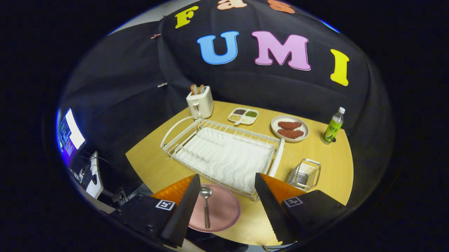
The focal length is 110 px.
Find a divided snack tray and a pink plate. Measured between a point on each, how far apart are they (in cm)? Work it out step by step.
Divided snack tray: pixel (243, 116), depth ≈ 62.3 cm
Pink plate: pixel (221, 210), depth ≈ 24.1 cm
Gap in the image plane ≈ 36.0 cm
Depth gap = 62.3 - 24.1 = 38.2 cm
Straight-line distance = sqrt(gap in the image plane^2 + depth gap^2) = sqrt(36.0^2 + 38.2^2) = 52.5 cm
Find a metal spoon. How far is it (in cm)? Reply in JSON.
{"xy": [206, 204], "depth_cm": 25.5}
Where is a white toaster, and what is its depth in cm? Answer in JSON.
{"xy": [200, 101], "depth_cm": 55.9}
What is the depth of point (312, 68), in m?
0.437
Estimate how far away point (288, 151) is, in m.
0.407
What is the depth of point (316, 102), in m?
0.566
